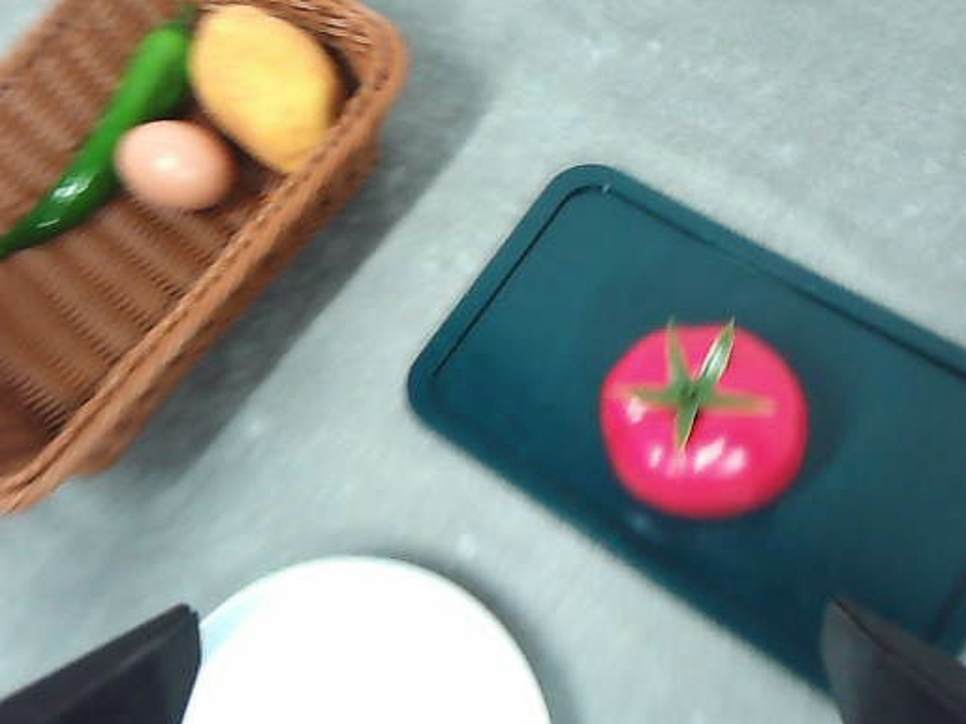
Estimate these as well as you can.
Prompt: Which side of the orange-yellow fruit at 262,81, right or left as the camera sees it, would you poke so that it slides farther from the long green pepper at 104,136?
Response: left

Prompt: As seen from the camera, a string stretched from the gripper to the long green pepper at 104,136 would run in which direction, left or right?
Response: left

